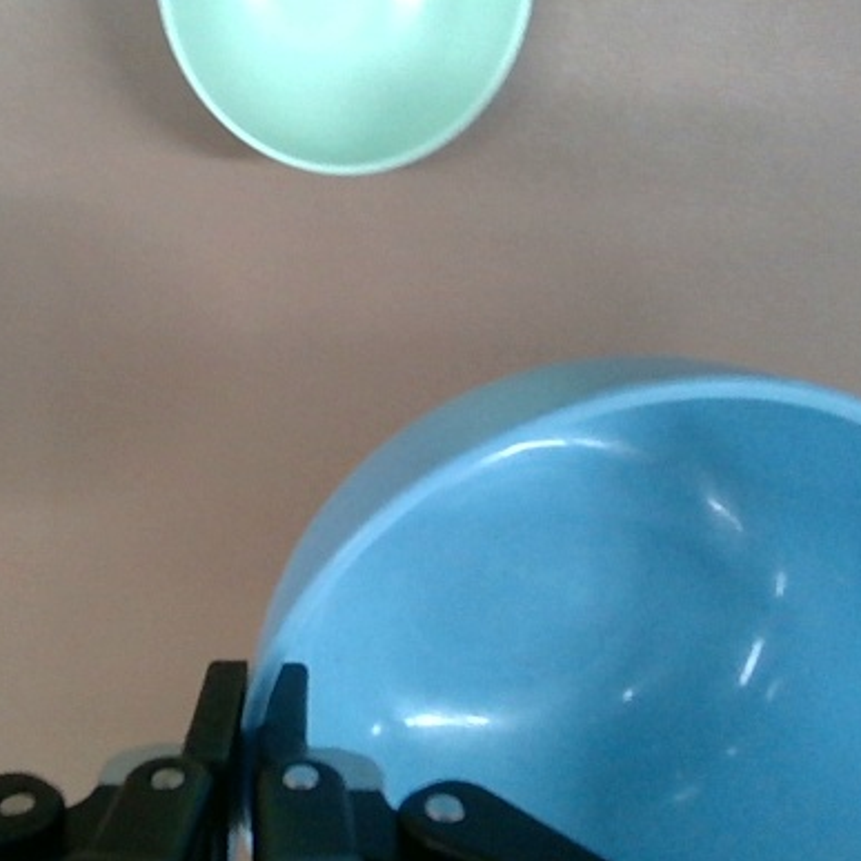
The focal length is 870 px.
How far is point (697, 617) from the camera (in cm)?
18.4
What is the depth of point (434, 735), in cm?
19.3
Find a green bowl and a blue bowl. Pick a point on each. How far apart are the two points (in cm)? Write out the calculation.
Green bowl: at (343, 12), depth ≈ 35.0 cm
Blue bowl: at (686, 606), depth ≈ 18.4 cm
Offset across the image ≈ 21.6 cm
Depth offset = 35.0 − 18.4 = 16.6 cm
Straight-line distance = √(offset across the image² + depth offset²) = √(21.6² + 16.6²) = 27.2 cm
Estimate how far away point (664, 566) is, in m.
0.18
